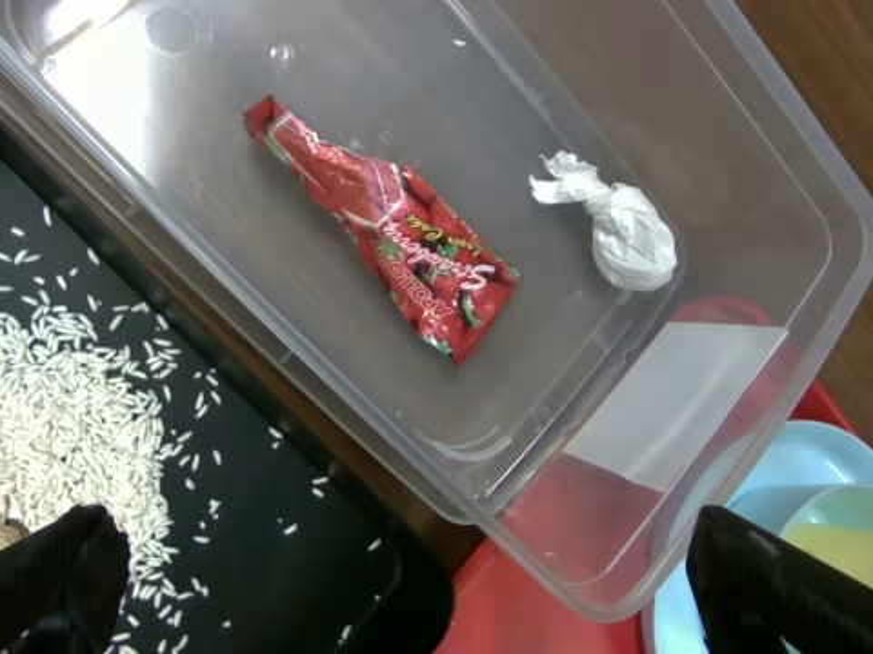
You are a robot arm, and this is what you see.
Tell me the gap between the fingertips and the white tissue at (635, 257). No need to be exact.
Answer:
0.21 metres
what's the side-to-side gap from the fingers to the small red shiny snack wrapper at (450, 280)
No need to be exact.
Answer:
right: 0.02 metres
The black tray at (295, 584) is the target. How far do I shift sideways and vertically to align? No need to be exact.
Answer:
left: 0.05 metres / down: 0.13 metres
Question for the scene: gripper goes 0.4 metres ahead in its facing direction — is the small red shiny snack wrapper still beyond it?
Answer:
no
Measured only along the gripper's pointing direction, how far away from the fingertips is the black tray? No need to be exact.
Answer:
0.10 metres
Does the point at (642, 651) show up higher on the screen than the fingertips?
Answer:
no
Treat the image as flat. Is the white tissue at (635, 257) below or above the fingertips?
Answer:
above
